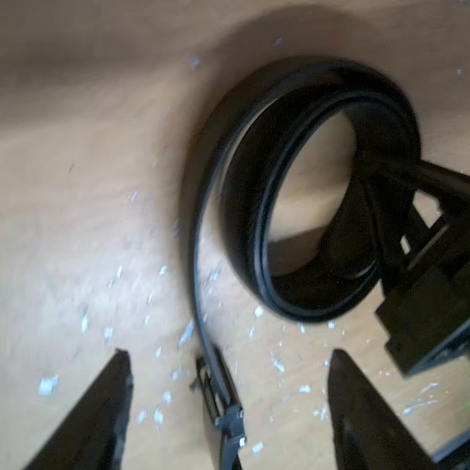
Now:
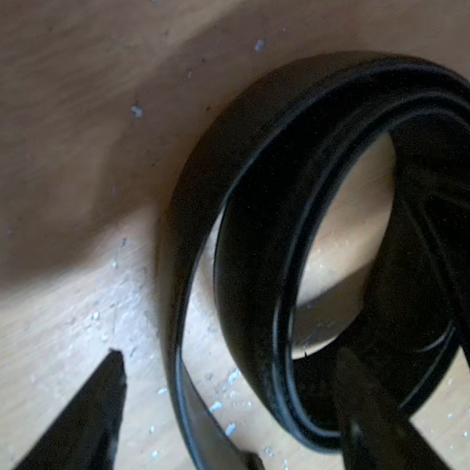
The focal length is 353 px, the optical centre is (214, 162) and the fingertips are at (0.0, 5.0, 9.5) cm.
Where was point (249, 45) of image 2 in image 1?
[273, 39]
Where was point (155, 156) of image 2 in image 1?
[199, 95]
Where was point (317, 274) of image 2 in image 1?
[289, 218]
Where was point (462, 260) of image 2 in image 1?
[388, 220]
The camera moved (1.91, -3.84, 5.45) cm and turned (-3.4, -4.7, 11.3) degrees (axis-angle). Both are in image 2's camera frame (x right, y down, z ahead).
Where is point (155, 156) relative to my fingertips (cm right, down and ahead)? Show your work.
In image 1: (199, 95)
Lens distortion: small
Without the rotation = (199, 95) rotated by (3.4, 4.7, -11.3) degrees = (213, 75)
Parallax in y = 75 − 156 = -81 px
Pixels from centre = 75 − 162 = -87 px
Depth = (focal length × move down − pixels from centre × move ahead) / parallax = (353 × (-3.84) − (-87) × 5.45) / (-81) = (-1355.52 − (-474.15)) / (-81) = -881.37 / (-81) = 10.9 cm
Right of the camera = (x − centre x) × depth / focal length = (155 − 214) × 10.9 / 353 = -1.8 cm
Down from the camera = (y − centre y) × depth / focal length = (156 − 162) × 10.9 / 353 = -0.2 cm
Offset = (right, down, depth) − fingertips = (-1.8, -0.2, 10.9) − (0.0, 5.0, 9.5) = (-1.8, -5.2, 1.4) cm
Between the fingers? no
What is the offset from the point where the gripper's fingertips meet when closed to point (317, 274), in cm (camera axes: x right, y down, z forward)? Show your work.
In image 1: (289, 218)
Lens distortion: small
Without the rotation = (289, 218) rotated by (3.4, 4.7, -11.3) degrees = (327, 179)
Parallax in y = 179 − 274 = -95 px
Pixels from centre = 179 − 162 = 17 px
Depth = (focal length × move down − pixels from centre × move ahead) / parallax = (353 × (-3.84) − 17 × 5.45) / (-95) = (-1355.52 − 92.65) / (-95) = -1448.17 / (-95) = 15.2 cm
Right of the camera ≈ 4.5 cm
Down from the camera ≈ 4.5 cm
Offset = (right, down, depth) − fingertips = (4.5, 4.5, 15.2) − (0.0, 5.0, 9.5) = (4.5, -0.5, 5.7) cm
Between the fingers? no
